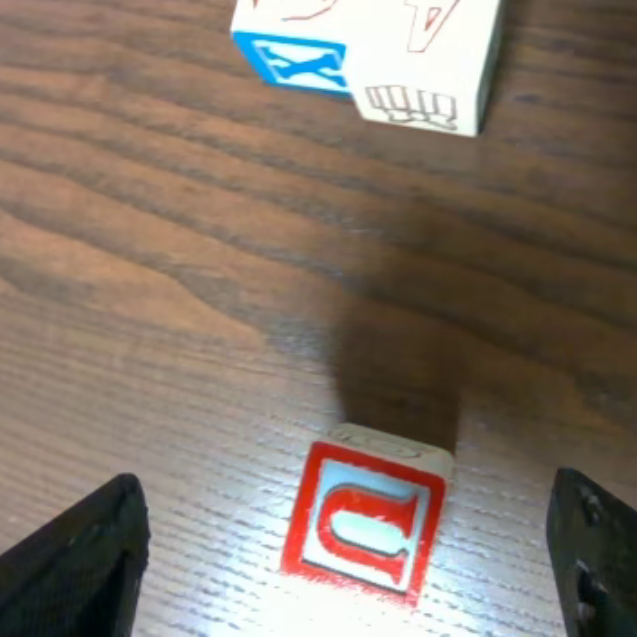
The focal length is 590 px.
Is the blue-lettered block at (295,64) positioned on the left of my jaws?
yes
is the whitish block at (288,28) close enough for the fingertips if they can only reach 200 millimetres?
yes
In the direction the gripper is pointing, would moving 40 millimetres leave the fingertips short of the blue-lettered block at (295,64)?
yes
